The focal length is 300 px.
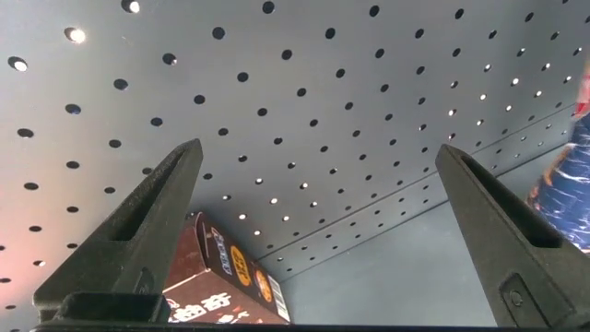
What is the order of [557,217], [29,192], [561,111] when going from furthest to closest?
[561,111] > [557,217] > [29,192]

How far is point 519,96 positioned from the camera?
0.239 m

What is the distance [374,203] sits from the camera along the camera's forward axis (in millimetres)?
271

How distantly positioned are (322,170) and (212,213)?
85 millimetres

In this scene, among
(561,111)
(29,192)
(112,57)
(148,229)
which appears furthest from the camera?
(561,111)

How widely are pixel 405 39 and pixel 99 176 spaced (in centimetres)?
19.0

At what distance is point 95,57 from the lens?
128 mm

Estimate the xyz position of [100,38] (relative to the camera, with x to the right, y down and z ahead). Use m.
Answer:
(-0.081, -0.054, 0.124)

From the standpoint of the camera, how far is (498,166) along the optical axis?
0.298m

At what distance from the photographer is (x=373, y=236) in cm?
30.8

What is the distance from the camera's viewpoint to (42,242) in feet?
0.603

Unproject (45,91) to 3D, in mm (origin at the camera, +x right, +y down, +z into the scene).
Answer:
(-109, -34, 131)

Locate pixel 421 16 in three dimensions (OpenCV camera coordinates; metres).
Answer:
(0.070, -0.085, 0.165)

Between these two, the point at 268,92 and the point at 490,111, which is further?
the point at 490,111

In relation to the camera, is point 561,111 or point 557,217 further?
point 561,111

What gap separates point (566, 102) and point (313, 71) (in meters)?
0.254

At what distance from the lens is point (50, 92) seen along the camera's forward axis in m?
0.131

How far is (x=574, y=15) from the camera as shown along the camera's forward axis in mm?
203

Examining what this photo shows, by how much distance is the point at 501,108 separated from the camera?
242mm

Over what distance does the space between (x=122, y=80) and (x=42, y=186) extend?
0.257 ft

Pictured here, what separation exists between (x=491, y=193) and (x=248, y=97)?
0.398 feet

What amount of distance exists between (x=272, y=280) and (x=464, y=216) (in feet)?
0.704

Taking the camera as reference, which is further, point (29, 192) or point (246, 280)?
point (246, 280)
